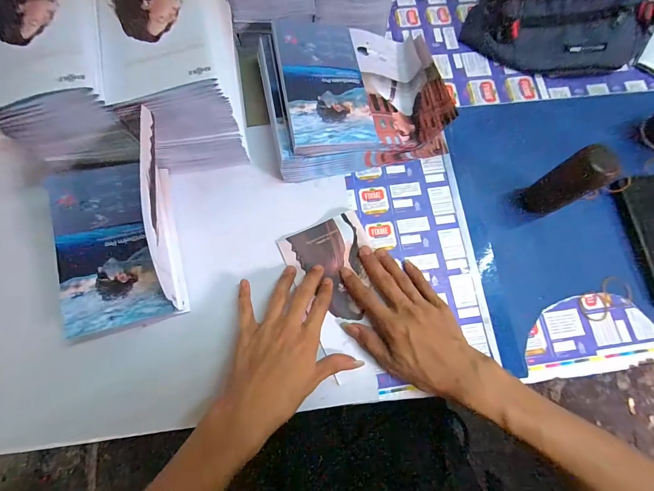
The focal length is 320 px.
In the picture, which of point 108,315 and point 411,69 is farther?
point 411,69

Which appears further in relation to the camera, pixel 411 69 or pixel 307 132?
pixel 411 69

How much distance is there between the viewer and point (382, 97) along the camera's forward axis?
1.357 feet

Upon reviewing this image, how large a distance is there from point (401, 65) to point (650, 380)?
4.571ft

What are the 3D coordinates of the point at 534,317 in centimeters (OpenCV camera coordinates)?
(24.4, 8.4, 37.8)

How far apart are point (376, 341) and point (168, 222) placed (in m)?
0.270

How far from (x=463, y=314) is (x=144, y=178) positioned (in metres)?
0.361

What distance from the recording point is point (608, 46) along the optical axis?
452 millimetres

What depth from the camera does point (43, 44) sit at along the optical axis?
27.8 cm

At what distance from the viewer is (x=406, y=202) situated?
0.413 m

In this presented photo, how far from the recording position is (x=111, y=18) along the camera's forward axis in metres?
0.304

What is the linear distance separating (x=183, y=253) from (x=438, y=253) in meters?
0.304

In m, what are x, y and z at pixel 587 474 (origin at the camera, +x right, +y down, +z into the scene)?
(0.220, 0.194, 0.272)

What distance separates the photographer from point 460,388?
0.302 metres

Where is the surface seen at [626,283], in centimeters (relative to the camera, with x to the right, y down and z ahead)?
(36.5, 4.6, 39.2)

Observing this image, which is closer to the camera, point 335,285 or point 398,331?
point 398,331

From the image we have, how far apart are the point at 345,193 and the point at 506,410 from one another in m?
0.283

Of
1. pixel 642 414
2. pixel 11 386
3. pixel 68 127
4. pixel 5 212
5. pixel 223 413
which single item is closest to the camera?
pixel 223 413

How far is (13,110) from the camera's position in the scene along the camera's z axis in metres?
0.283

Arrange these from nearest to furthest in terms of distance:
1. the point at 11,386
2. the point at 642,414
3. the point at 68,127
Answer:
1. the point at 68,127
2. the point at 11,386
3. the point at 642,414

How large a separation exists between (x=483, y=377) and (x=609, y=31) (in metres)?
0.503

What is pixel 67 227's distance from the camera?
0.342m

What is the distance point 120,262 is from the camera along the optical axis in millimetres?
338
